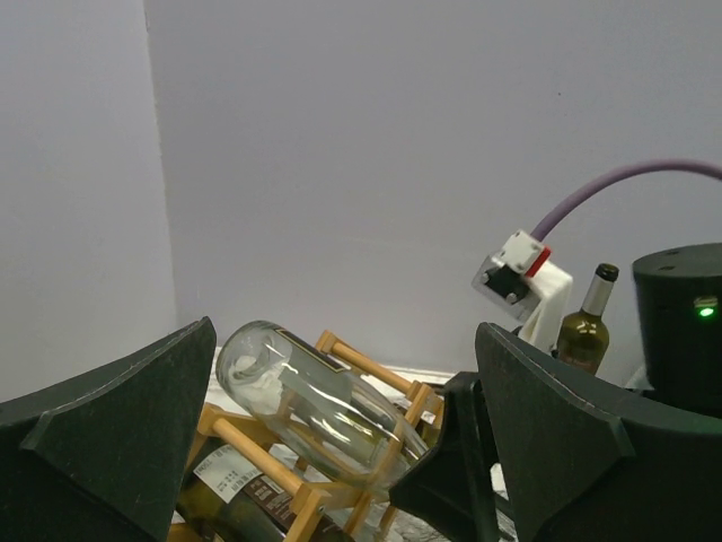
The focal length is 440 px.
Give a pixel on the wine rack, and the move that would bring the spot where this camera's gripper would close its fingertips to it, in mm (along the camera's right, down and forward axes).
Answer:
(254, 452), offset (-77, 114, 184)

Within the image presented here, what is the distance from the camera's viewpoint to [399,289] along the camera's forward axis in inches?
29.93

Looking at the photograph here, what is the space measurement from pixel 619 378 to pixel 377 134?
628 mm

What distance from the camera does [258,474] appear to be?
368 mm

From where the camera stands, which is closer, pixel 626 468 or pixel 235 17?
pixel 626 468

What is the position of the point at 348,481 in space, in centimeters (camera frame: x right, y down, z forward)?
(-1.3, 16.3, 35.0)

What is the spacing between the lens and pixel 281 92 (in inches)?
24.63

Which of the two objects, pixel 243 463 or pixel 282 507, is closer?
pixel 282 507

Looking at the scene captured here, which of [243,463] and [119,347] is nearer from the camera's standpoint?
[243,463]

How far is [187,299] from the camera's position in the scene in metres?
0.790

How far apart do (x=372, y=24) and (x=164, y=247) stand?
462mm

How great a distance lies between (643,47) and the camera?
57.7 centimetres

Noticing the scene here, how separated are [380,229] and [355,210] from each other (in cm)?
5.1

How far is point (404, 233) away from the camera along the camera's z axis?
28.13 inches

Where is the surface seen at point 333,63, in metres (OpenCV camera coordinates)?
(-0.043, -0.293, 0.606)

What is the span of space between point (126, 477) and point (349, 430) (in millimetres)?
270

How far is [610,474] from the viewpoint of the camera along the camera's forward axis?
69 millimetres

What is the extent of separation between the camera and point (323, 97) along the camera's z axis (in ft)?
2.055
